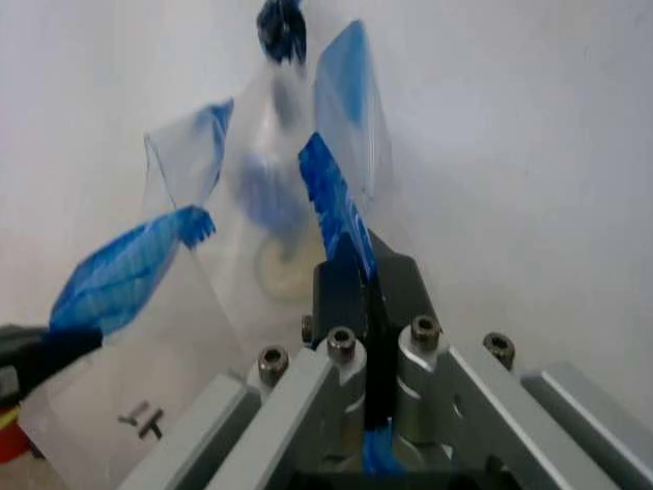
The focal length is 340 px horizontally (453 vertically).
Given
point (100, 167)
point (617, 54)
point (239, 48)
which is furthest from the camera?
point (100, 167)

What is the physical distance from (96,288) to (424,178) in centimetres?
33.6

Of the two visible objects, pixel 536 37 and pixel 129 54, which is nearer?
pixel 536 37

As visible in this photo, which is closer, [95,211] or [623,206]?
[623,206]

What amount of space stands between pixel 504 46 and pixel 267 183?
0.948 feet

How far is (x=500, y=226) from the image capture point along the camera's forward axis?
0.393 meters

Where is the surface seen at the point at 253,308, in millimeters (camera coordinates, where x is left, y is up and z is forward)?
(104, -67, 476)

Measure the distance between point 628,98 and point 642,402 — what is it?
0.892 feet

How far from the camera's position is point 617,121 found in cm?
33.8

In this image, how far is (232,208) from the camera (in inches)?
18.19

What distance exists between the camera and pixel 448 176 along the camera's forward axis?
39.4 cm

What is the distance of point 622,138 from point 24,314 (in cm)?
101.0

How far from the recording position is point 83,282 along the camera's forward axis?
17.4 cm

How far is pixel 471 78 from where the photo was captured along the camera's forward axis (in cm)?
36.1

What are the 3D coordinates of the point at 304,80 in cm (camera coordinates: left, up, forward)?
(2.6, 14.2, 38.8)

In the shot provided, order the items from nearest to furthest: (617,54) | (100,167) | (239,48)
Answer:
(617,54)
(239,48)
(100,167)

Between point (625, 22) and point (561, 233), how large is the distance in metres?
0.160

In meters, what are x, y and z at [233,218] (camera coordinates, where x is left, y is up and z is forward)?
(0.129, 0.028, 0.464)

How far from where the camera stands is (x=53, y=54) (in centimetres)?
49.1

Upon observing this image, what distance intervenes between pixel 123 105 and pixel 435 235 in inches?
18.02

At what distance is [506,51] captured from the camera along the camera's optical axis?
347 millimetres

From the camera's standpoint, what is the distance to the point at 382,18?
36.8 centimetres
